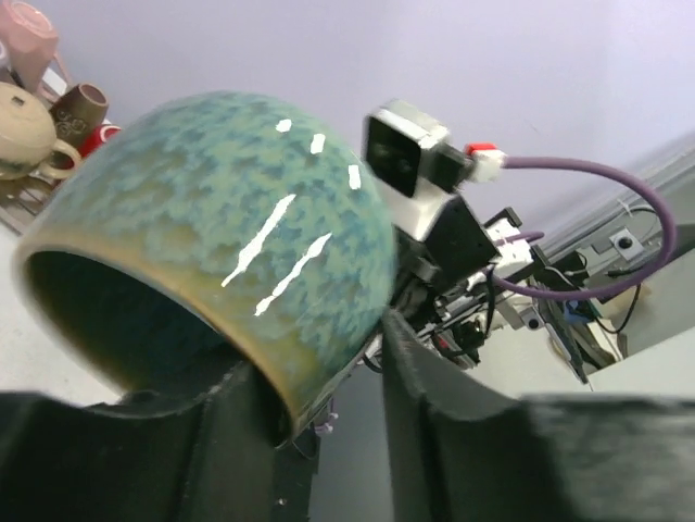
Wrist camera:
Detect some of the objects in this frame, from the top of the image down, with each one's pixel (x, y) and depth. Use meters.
pink mug: [30, 40]; 0.544 m
brown mug: [83, 108]; 0.589 m

